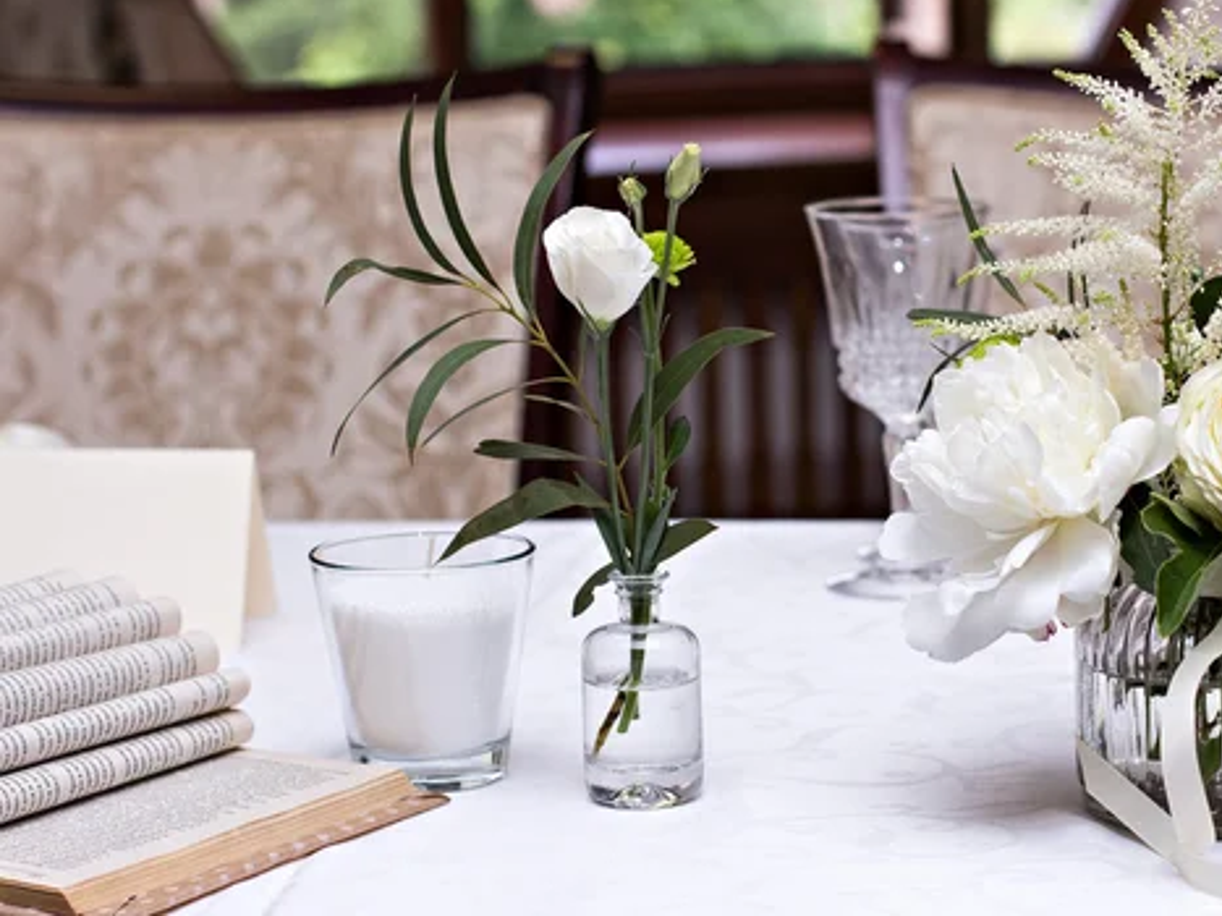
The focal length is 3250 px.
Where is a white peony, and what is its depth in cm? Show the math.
Position in the image: (1024, 490)
Opposite edges: (930, 652), (1105, 346)
Apparent size = √((1105 − 930)² + (652 − 346)²) = 353 px
Actual size ≈ 12.1 cm
Distance = focal length × actual size ÷ apparent size = 3250 × 12.1 ÷ 353 = 111.4 cm
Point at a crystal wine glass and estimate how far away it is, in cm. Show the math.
Position in the image: (885, 338)
Opposite edges: (885, 595), (890, 202)
Apparent size = √((890 − 885)² + (595 − 202)²) = 393 px
Actual size ≈ 19.3 cm
Distance = focal length × actual size ÷ apparent size = 3250 × 19.3 ÷ 393 = 159.6 cm
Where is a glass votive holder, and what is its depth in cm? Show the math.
Position in the image: (427, 650)
Opposite edges: (406, 535), (451, 791)
Apparent size = √((451 − 406)² + (791 − 535)²) = 260 px
Actual size ≈ 9.9 cm
Distance = focal length × actual size ÷ apparent size = 3250 × 9.9 ÷ 260 = 123.8 cm
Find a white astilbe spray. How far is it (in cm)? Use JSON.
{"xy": [1152, 189], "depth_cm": 115.2}
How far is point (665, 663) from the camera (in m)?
1.211
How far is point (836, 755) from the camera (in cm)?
127.6
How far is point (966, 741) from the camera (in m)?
1.289
